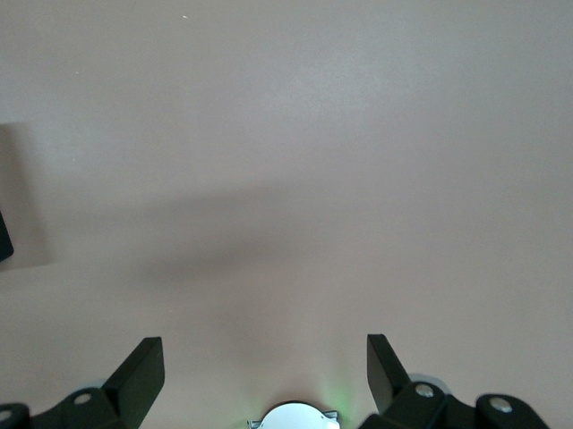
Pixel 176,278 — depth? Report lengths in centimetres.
It's 64.4 centimetres away.
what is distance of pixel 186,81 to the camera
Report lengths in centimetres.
The camera is 56.3 centimetres from pixel 186,81.
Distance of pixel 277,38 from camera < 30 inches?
Yes
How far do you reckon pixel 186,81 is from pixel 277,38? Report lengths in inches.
Around 6.4 inches, point to point.
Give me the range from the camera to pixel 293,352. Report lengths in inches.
Depth: 26.9 inches.
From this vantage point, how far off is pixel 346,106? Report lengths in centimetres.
Roughly 57.4 centimetres.
